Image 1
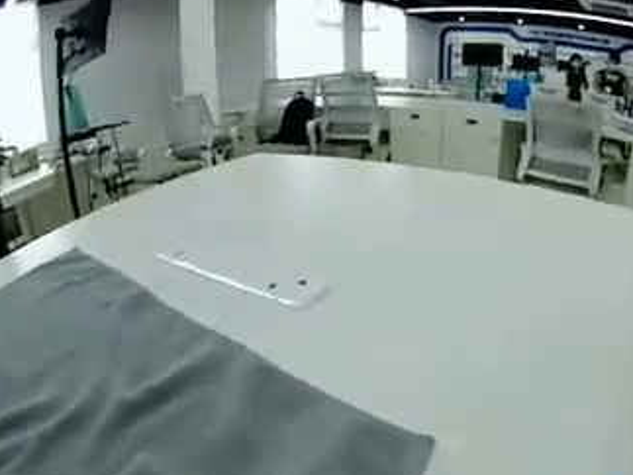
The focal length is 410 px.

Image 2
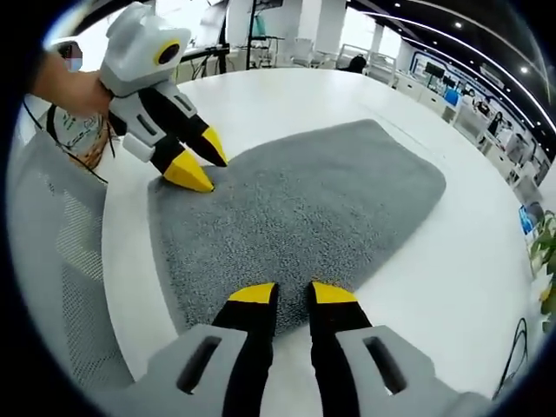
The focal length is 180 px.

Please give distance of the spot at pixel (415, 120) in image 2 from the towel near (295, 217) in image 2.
57cm

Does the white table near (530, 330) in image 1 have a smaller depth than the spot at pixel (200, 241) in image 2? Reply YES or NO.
NO

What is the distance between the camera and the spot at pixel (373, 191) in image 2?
19cm

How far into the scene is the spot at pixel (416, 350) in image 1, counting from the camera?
33cm

